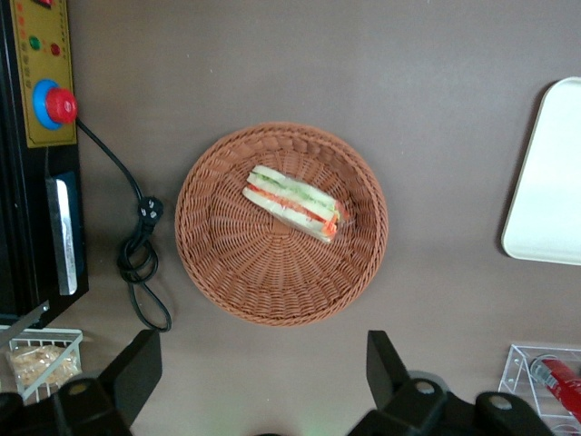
Let me know whether the round reddish-brown wicker basket located at (263, 282) exceeds 57 centimeters in width. Yes or no?

no

What's the sandwich located at (294, 203)'s width?

5.5 centimeters

For this photo, is the red button located at (55, 105) or the cream rectangular tray located at (549, 191) closer to the camera?

the red button

Let me know the depth of the sandwich located at (294, 203).

43.2 centimeters

The round reddish-brown wicker basket located at (263, 282) is how far from the camera?

55.1 centimeters

